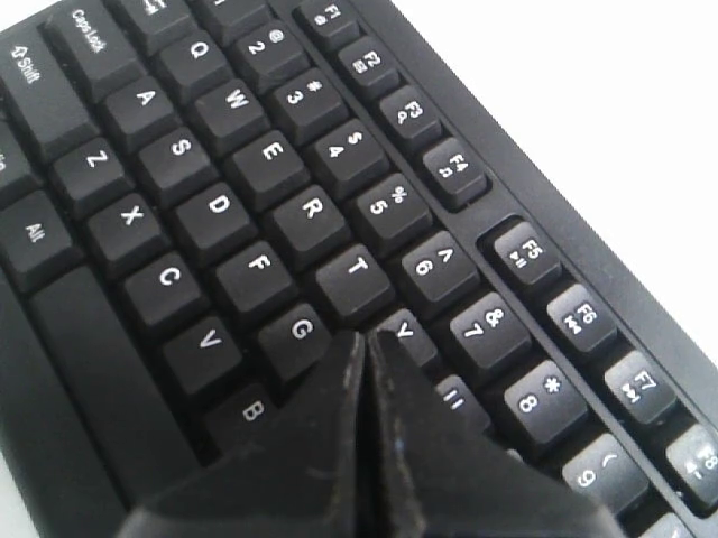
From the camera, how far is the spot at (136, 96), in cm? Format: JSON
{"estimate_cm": 14.8}

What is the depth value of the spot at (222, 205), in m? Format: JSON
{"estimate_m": 0.138}

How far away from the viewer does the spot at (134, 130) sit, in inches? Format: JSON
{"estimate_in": 5.7}

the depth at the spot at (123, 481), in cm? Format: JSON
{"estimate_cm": 12.0}

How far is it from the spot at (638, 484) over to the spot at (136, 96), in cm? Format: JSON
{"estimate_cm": 15.1}

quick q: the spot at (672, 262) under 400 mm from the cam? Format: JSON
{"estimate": true}

